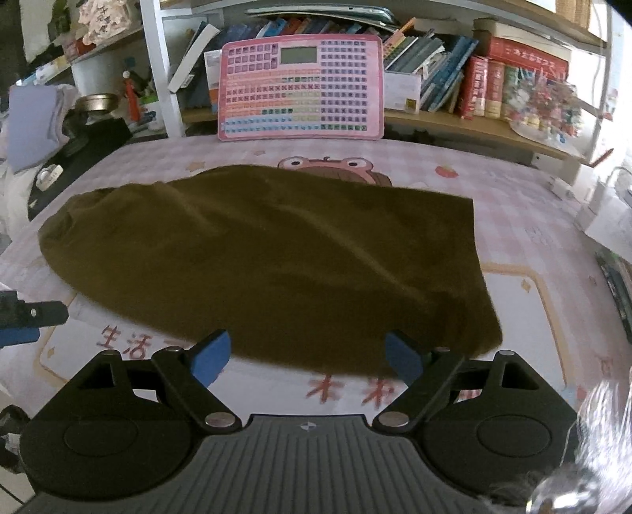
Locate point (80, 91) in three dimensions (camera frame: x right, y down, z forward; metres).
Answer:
(-0.705, -0.537, 0.602)

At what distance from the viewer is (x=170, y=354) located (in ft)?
0.278

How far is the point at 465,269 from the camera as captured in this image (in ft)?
0.769

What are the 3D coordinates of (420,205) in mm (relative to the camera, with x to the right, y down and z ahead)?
(125, -62, 297)

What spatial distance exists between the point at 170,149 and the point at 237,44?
0.866ft

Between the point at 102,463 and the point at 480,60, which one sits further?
the point at 480,60

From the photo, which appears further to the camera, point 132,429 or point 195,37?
point 195,37

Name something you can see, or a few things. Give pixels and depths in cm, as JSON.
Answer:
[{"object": "bookshelf", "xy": [493, 79], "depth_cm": 45.9}, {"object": "pink toy keyboard board", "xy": [301, 87], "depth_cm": 48.1}]

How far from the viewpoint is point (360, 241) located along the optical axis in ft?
0.908

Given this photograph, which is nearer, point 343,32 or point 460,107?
point 343,32

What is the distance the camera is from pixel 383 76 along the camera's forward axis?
45.4 cm

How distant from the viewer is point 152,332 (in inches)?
8.98

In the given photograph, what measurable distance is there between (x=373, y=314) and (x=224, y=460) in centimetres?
18.3

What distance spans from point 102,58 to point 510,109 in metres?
1.180

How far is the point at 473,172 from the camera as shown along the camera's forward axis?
40.9 centimetres

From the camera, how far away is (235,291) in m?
0.240

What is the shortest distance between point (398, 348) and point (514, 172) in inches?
19.81

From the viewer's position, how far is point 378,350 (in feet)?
0.654
